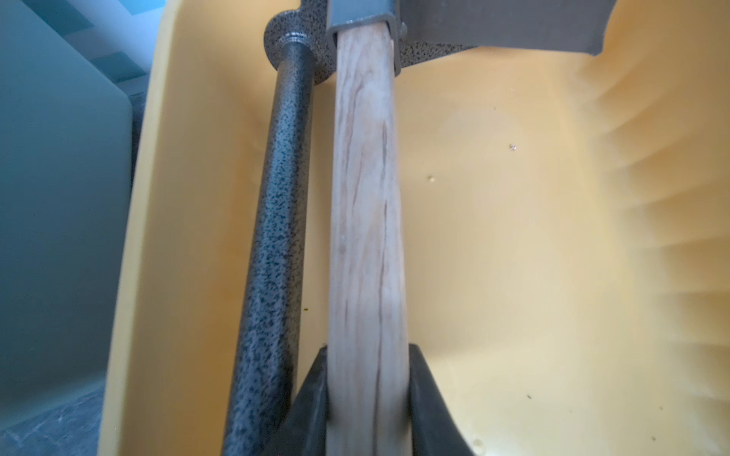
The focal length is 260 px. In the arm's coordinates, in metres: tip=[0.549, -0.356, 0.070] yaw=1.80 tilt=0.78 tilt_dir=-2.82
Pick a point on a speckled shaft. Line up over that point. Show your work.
Speckled shaft: pixel (276, 220)
Spot straight below the gripper: (367, 366)
Error right in the picture ~ -0.033 m
Error up in the picture ~ 0.050 m
Picture right, in the arm's axes = (cos(yaw), sin(yaw)) = (cos(1.80), sin(1.80)) = (-0.227, 0.974)
Picture up, in the arm's axes = (-sin(yaw), cos(yaw)) = (-0.974, -0.227)
Move = error right * picture right + error up * picture up = -0.033 * (-0.227, 0.974) + 0.050 * (-0.974, -0.227) = (-0.041, -0.043) m
Target = tip + move = (0.549, -0.356) + (-0.041, -0.043) = (0.508, -0.399) m
Length of the move = sqrt((-0.041)**2 + (-0.043)**2) = 0.059 m
Already lined up (within 0.02 m)? 0.059 >= 0.02, so no
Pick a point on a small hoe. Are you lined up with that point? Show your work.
Small hoe: pixel (365, 198)
Spot straight below the gripper: (367, 366)
Error right in the picture ~ 0.003 m
Error up in the picture ~ 0.051 m
Picture right, in the arm's axes = (cos(yaw), sin(yaw)) = (cos(1.80), sin(1.80)) = (-0.227, 0.974)
Picture up, in the arm's axes = (-sin(yaw), cos(yaw)) = (-0.974, -0.227)
Move = error right * picture right + error up * picture up = 0.003 * (-0.227, 0.974) + 0.051 * (-0.974, -0.227) = (-0.050, -0.009) m
Target = tip + move = (0.549, -0.356) + (-0.050, -0.009) = (0.499, -0.365) m
Length of the move = sqrt((-0.050)**2 + (-0.009)**2) = 0.051 m
Lined up (within 0.02 m)? 0.051 >= 0.02, so no
